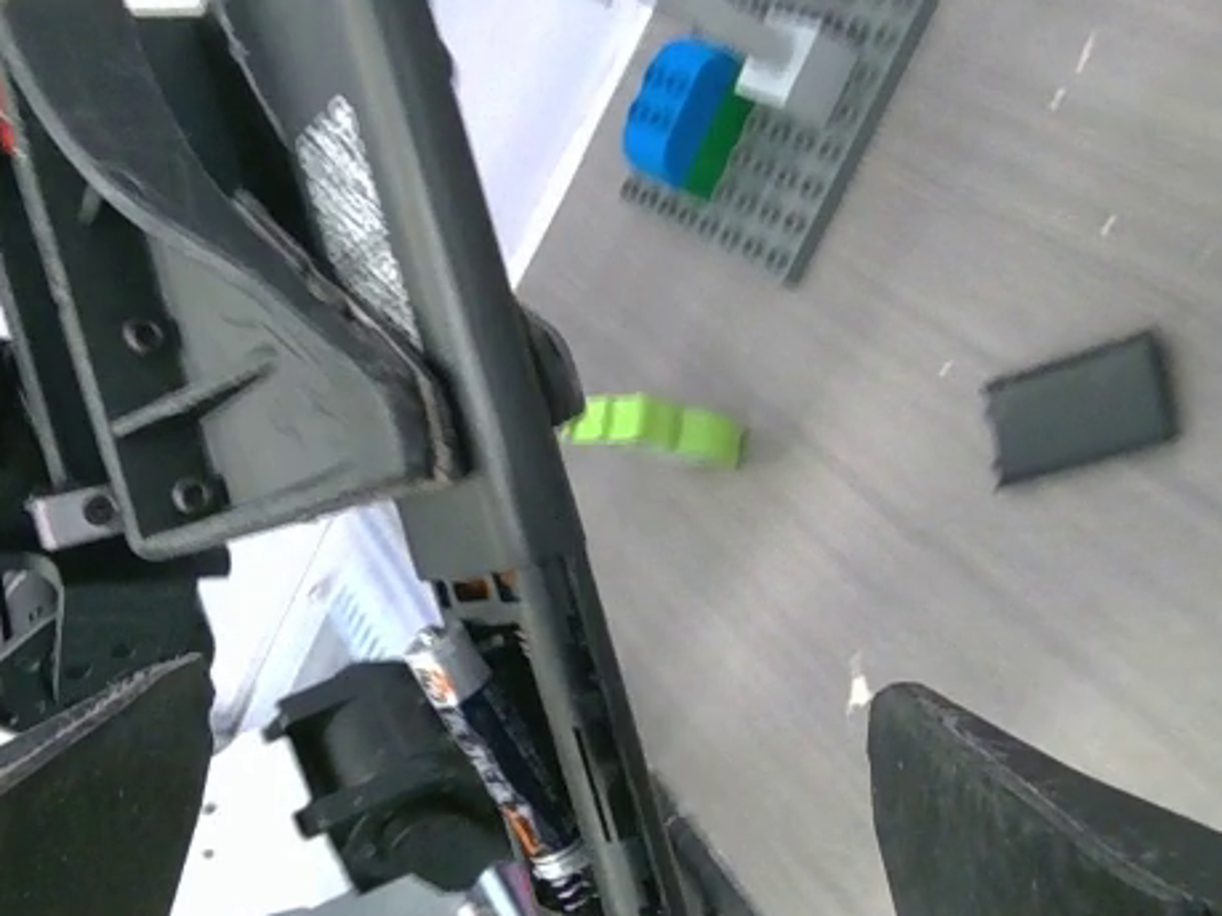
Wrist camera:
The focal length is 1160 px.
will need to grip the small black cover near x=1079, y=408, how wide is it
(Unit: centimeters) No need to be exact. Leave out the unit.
4
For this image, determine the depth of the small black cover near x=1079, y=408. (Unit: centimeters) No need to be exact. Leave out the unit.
39
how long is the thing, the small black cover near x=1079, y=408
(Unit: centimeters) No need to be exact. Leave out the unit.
6
